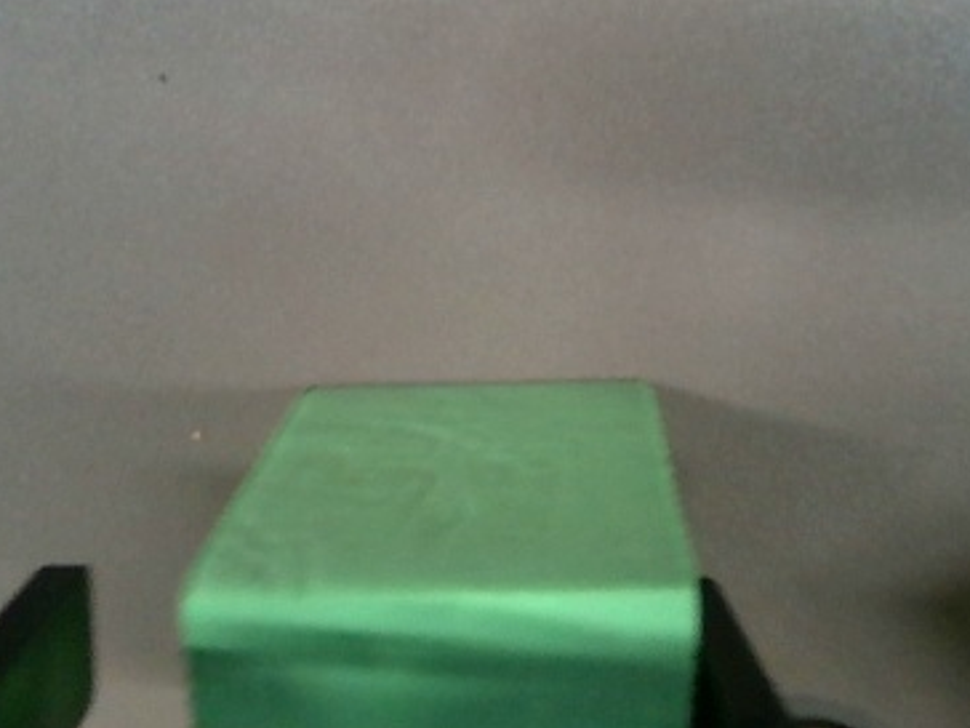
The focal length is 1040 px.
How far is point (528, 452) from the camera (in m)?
0.149
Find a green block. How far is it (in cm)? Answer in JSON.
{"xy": [443, 628], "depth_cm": 11.5}
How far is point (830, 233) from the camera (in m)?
0.159
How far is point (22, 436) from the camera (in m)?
0.183
